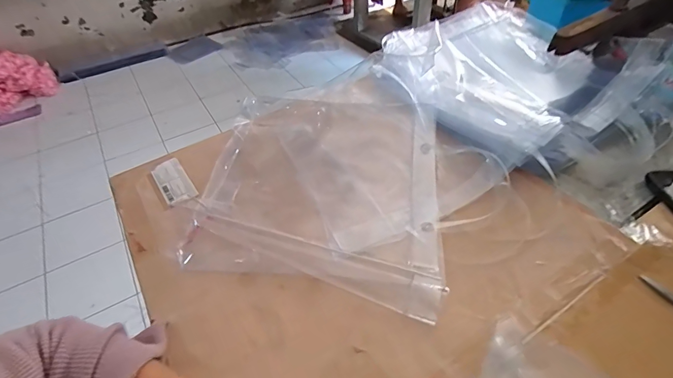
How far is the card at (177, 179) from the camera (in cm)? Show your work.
Edges: (162, 162), (184, 200)
Real size ~ 6.0 cm
Apparent size = sqrt((184 - 162)**2 + (200 - 162)**2) = 44 px
Focal length ~ 380 px
Depth = focal length * real size / apparent size = 380 * 6.0 / 44 = 51.8 cm
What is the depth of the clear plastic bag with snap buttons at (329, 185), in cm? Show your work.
Edges: (181, 246), (440, 246)
Real size ~ 32.1 cm
Apparent size = 440 - 181 = 259 px
Depth = focal length * real size / apparent size = 380 * 32.1 / 259 = 47.1 cm
